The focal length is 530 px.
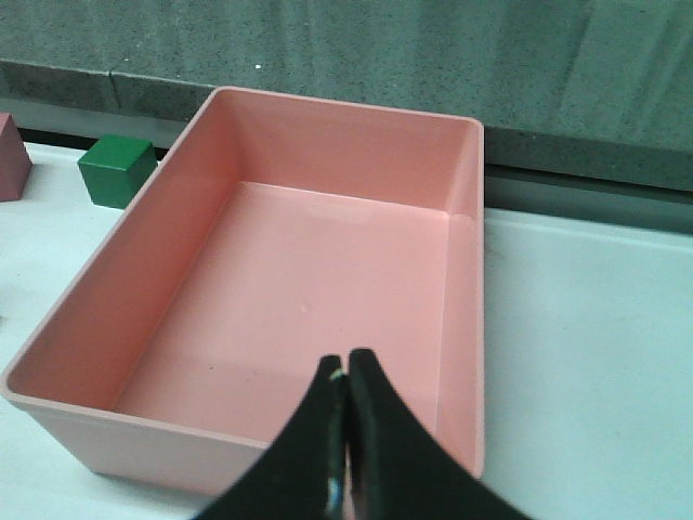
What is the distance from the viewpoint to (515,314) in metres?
0.442

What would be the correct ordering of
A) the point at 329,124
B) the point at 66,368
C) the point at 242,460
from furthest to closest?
1. the point at 329,124
2. the point at 66,368
3. the point at 242,460

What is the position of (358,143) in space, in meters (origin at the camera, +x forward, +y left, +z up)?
(0.491, -0.015, 0.096)

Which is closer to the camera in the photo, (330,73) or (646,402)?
(646,402)

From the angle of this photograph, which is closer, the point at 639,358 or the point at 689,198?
the point at 639,358

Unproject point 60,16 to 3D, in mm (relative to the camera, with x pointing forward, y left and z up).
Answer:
(579, 305, 248)

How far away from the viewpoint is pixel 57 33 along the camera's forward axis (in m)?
0.551

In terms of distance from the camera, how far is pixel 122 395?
0.368 meters

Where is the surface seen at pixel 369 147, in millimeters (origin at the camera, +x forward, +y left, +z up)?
(493, -25, 92)

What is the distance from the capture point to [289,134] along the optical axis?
0.498m

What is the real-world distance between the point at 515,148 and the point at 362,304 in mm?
199

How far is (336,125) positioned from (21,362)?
0.312m

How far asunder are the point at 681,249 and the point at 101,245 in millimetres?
503

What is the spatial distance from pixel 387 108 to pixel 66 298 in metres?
0.295

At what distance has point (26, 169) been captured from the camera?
53.4 centimetres

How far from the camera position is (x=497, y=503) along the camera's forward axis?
63 millimetres

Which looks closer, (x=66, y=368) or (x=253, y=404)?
(x=66, y=368)

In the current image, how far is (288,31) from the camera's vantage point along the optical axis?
0.592m

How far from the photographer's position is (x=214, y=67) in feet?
1.706

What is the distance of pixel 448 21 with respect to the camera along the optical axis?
2.092 feet

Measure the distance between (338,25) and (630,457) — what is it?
0.508m

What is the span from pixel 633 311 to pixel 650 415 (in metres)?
0.098

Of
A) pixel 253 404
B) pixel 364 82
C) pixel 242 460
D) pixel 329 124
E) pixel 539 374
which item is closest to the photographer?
pixel 242 460
